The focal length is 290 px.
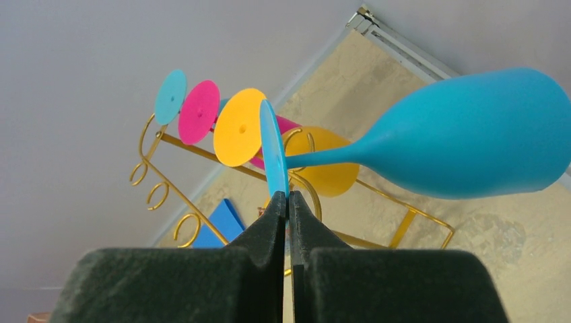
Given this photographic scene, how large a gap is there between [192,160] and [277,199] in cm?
68.8

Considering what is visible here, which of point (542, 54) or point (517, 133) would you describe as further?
point (542, 54)

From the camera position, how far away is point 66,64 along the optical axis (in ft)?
1.633

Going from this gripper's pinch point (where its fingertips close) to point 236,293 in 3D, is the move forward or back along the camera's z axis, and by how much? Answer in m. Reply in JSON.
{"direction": "back", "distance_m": 0.116}

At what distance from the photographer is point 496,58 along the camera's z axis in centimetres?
40.3

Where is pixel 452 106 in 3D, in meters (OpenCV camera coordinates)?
(0.089, -0.033, 0.160)

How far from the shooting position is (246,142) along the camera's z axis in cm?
26.1

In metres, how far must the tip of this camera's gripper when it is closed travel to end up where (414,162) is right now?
0.074

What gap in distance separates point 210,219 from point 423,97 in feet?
2.259

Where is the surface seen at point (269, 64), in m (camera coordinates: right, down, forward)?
(-0.049, -0.236, 0.675)

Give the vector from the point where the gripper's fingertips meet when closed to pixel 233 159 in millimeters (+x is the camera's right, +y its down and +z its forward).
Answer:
(-50, -22, 113)

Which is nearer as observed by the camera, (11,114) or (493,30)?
(493,30)

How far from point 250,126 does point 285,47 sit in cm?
46.4

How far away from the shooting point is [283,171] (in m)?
0.138

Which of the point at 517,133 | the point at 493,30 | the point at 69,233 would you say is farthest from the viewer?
the point at 69,233

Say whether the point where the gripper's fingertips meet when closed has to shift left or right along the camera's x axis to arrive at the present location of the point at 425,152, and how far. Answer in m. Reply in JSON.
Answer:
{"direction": "right", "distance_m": 0.075}

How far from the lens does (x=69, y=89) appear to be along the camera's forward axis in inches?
20.66

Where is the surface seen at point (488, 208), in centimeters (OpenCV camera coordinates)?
(28.5, 6.2, 41.8)

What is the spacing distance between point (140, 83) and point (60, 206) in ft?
1.273

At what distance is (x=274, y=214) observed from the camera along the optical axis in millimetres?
108

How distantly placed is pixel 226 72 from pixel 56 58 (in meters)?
0.299

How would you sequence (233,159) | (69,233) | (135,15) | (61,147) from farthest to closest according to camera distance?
(69,233)
(61,147)
(135,15)
(233,159)

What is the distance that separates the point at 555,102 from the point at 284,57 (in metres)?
0.592

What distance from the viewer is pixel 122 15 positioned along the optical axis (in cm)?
48.5

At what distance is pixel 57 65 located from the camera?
49.1 cm

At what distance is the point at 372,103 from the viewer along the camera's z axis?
586 mm

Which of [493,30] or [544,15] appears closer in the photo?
[544,15]
